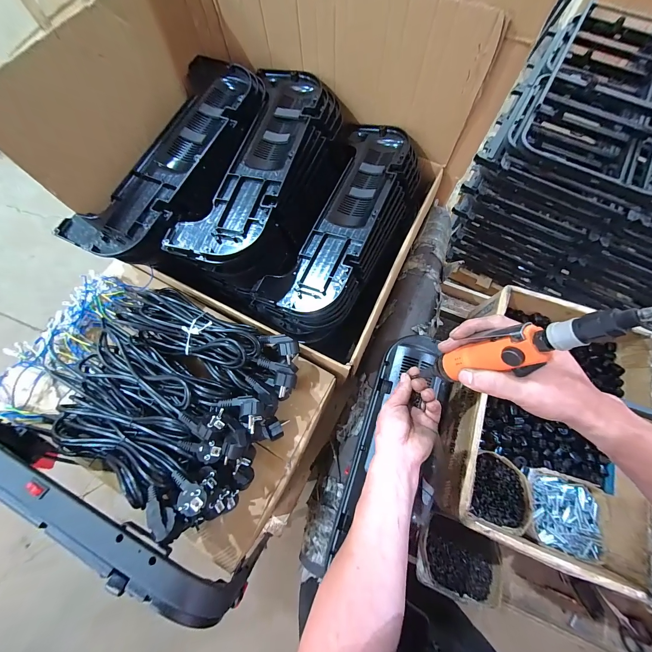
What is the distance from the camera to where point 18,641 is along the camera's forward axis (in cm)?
114.0

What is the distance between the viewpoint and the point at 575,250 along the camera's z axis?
1185 millimetres

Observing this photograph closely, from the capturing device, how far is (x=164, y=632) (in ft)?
3.924

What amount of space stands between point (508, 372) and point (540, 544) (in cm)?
53.7

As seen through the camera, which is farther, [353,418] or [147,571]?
[353,418]

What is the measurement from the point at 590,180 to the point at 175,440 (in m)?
1.456

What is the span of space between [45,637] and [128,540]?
1.611 metres

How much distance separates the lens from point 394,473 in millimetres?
381

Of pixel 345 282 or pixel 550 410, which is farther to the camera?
pixel 345 282

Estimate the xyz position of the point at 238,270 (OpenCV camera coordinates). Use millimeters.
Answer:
(-161, -102, 505)

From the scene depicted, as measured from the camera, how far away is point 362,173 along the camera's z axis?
0.603 meters

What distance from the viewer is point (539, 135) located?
1.391m

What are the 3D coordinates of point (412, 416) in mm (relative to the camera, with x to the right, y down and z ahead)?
(139, 147, 444)

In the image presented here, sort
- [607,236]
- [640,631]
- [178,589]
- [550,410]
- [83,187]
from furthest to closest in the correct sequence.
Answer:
[607,236], [640,631], [83,187], [178,589], [550,410]

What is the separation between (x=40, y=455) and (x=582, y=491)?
3.692 feet

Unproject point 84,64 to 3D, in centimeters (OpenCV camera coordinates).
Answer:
(-39.3, -42.5, 44.8)

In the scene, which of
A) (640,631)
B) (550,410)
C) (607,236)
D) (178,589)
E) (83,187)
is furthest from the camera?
(607,236)

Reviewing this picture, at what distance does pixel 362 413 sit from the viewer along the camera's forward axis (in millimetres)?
551

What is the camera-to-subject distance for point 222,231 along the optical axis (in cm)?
48.1

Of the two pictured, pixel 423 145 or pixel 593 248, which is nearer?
pixel 423 145

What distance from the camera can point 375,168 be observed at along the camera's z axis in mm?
600

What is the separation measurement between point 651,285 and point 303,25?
1.649 metres

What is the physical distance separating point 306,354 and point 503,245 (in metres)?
1.403
